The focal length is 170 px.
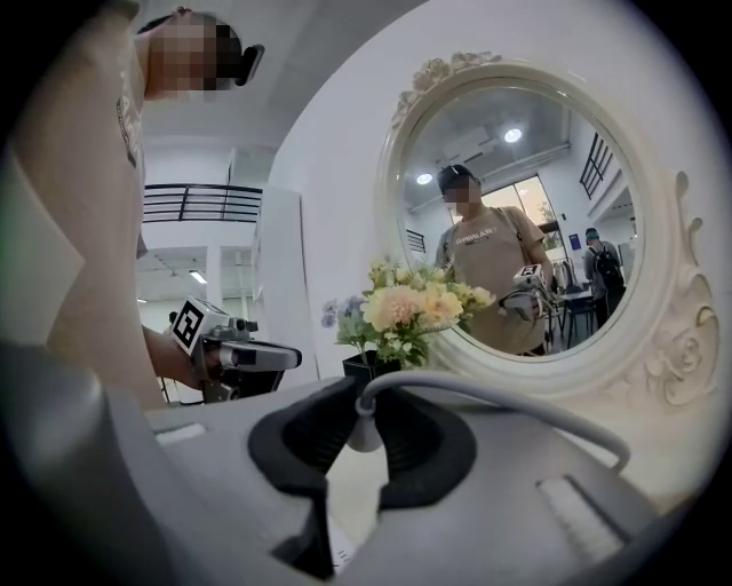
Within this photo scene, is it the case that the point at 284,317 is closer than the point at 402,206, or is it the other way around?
the point at 402,206

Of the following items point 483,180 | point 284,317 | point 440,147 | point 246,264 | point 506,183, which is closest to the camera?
point 506,183

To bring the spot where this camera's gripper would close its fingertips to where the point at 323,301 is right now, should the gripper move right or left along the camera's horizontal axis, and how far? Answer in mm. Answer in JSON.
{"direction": "left", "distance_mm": 208}

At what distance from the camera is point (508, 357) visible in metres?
0.233

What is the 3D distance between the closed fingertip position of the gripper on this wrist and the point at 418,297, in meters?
0.167

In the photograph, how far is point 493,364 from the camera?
9.05 inches

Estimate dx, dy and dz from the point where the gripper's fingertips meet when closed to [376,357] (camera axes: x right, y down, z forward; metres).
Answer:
(0.028, 0.081, 0.229)

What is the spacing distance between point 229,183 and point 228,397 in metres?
4.319

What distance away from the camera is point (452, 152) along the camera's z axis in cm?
30.5

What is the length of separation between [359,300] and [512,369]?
0.357 meters

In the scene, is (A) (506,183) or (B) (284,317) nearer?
(A) (506,183)

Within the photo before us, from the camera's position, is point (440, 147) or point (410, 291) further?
point (440, 147)

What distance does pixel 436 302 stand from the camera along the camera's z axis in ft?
0.694

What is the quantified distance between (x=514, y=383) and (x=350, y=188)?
27.86 inches

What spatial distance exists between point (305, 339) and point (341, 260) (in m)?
0.577

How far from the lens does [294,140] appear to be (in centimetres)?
136.8

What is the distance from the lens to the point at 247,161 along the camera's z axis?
2.869 metres

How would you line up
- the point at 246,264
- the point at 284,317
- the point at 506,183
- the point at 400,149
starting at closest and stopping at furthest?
the point at 506,183 → the point at 400,149 → the point at 284,317 → the point at 246,264

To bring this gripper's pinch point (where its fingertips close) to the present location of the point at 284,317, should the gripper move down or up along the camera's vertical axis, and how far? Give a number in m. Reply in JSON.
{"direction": "down", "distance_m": 0.097}

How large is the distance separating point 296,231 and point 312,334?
2.168ft

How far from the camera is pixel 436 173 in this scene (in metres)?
0.344

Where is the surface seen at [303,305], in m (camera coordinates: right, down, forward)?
(-0.378, 0.083, 1.000)

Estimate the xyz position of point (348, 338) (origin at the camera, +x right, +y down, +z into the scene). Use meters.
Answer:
(-0.046, 0.118, 0.421)

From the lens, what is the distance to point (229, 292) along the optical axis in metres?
2.988

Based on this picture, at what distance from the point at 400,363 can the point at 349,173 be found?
0.664m

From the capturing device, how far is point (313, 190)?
890mm

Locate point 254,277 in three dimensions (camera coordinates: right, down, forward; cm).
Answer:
(-108.9, -13.3, 150.4)
